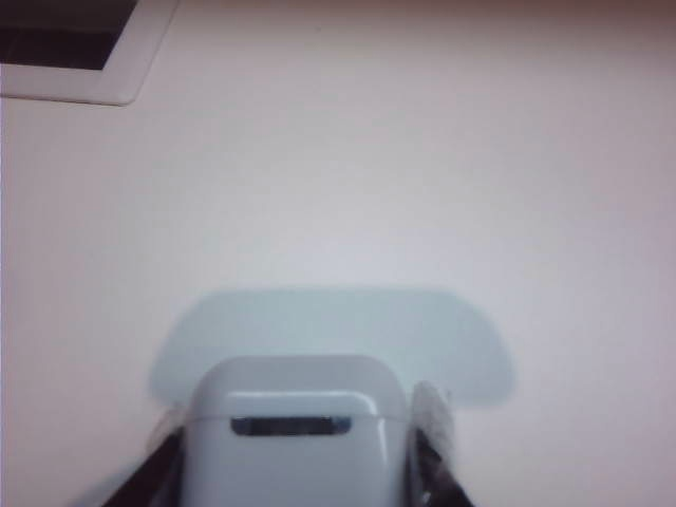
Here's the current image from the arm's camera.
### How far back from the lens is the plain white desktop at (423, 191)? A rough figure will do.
Approx. 136 mm

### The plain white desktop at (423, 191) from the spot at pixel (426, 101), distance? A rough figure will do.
Approx. 33 mm

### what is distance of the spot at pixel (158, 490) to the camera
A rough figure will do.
Approx. 77 mm

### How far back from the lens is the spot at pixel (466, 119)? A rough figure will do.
Approx. 147 mm

